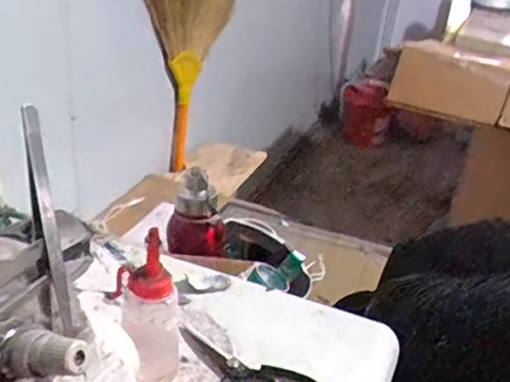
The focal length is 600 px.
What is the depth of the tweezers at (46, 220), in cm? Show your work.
Edge pixels: (24, 105), (67, 336)
Physical size across the view ~ 12.1 cm
Size in the image = sqrt((67 - 24)**2 + (336 - 105)**2) = 235 px
Depth = focal length * physical size / size in the image = 600 * 12.1 / 235 = 30.9 cm
